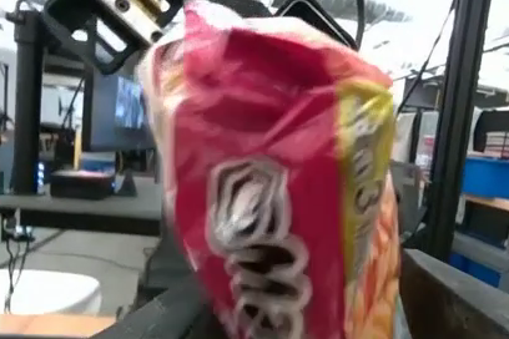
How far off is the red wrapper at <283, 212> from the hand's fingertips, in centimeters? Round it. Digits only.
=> 5
